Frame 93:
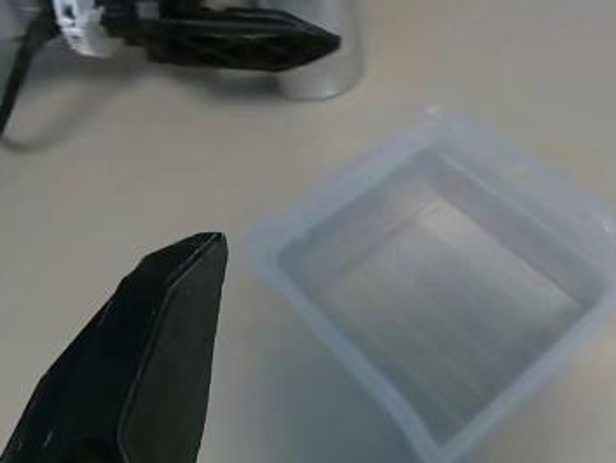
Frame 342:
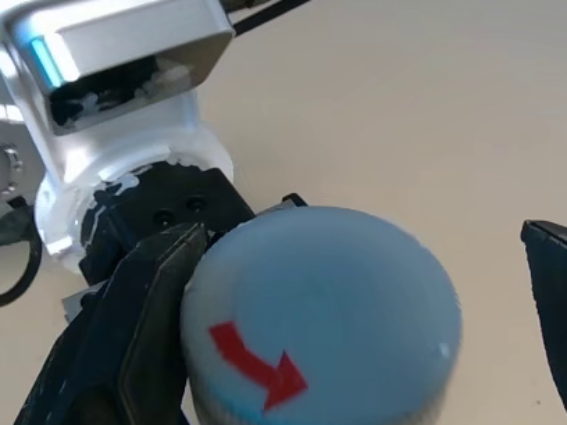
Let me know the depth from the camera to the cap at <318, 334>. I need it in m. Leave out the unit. 0.099
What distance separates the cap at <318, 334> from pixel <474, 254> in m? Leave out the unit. 0.304
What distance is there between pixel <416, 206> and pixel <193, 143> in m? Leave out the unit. 0.265
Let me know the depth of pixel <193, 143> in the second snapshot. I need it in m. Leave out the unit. 0.179
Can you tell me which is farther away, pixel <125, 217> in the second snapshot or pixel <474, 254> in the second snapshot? pixel <474, 254> in the second snapshot
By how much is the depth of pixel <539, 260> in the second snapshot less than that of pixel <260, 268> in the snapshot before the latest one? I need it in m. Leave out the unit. 0.205
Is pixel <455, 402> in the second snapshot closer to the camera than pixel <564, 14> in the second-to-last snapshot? Yes
